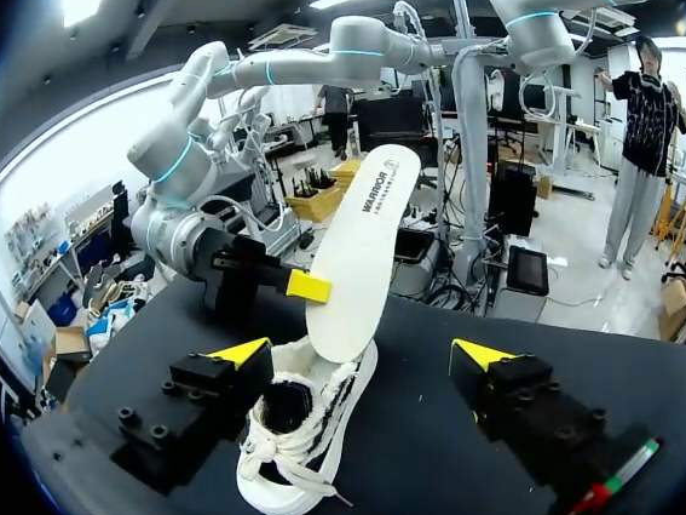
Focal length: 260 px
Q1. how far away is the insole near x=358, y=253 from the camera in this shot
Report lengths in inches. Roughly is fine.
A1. Depth: 10 inches.

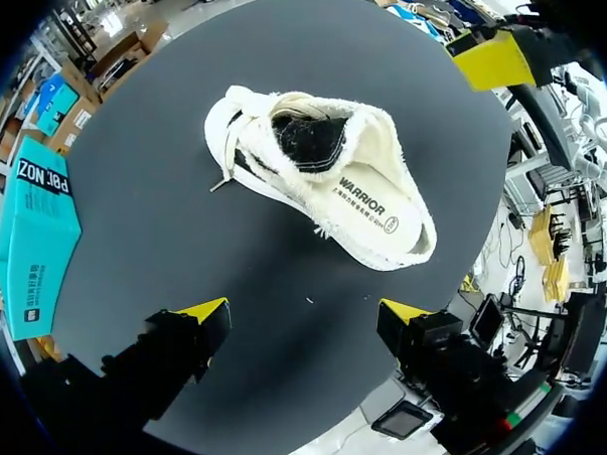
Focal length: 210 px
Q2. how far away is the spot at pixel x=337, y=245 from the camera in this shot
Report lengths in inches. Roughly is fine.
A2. Depth: 8 inches.

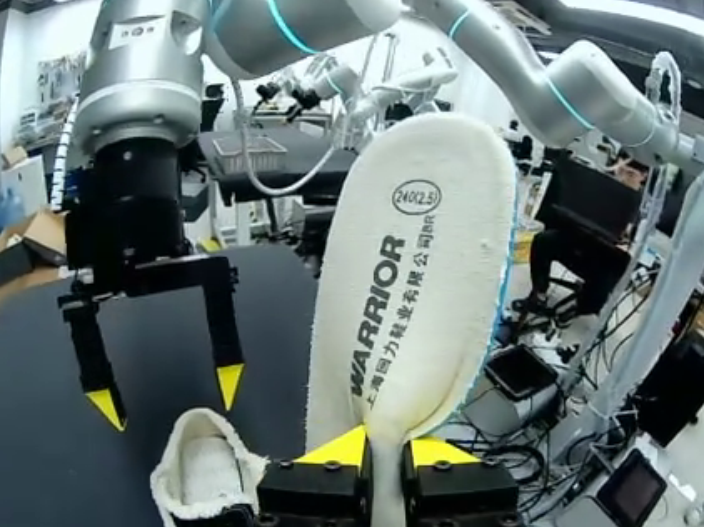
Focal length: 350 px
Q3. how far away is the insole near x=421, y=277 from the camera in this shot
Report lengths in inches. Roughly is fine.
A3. Depth: 4 inches.

